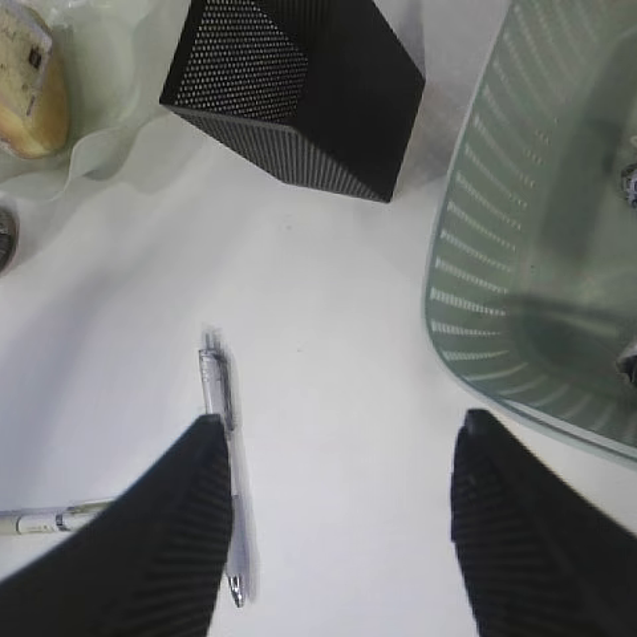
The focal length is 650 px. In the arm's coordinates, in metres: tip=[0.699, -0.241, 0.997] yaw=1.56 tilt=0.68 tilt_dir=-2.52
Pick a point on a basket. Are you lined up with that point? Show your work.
Basket: pixel (547, 271)
Where the gripper would land if lowered vertically: (472, 399)
Error right in the image ≈ 0.015 m
Error up in the image ≈ 0.055 m
Image right, in the arm's axes = (cos(yaw), sin(yaw)) = (cos(1.56), sin(1.56)) = (0.011, 1.000)
Image up, in the arm's axes = (-sin(yaw), cos(yaw)) = (-1.000, 0.011)
Move = error right * image right + error up * image up = 0.015 * (0.011, 1.000) + 0.055 * (-1.000, 0.011) = (-0.055, 0.016) m
New position = tip + move = (0.699, -0.241) + (-0.055, 0.016) = (0.644, -0.225) m
Distance to move = sqrt((-0.055)^2 + 0.016^2) = 0.057 m
Lined up (within 0.02 m)? 0.057 >= 0.02, so no
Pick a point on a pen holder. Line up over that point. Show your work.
Pen holder: pixel (308, 86)
Where the gripper would land if lowered vertically: (472, 399)
Error right in the image ≈ -0.058 m
Error up in the image ≈ 0.120 m
Image right, in the arm's axes = (cos(yaw), sin(yaw)) = (cos(1.56), sin(1.56)) = (0.011, 1.000)
Image up, in the arm's axes = (-sin(yaw), cos(yaw)) = (-1.000, 0.011)
Move = error right * image right + error up * image up = -0.058 * (0.011, 1.000) + 0.120 * (-1.000, 0.011) = (-0.121, -0.057) m
New position = tip + move = (0.699, -0.241) + (-0.121, -0.057) = (0.578, -0.298) m
Distance to move = sqrt((-0.121)^2 + (-0.057)^2) = 0.134 m
Lined up already (within 0.02 m)? 0.134 >= 0.02, so no
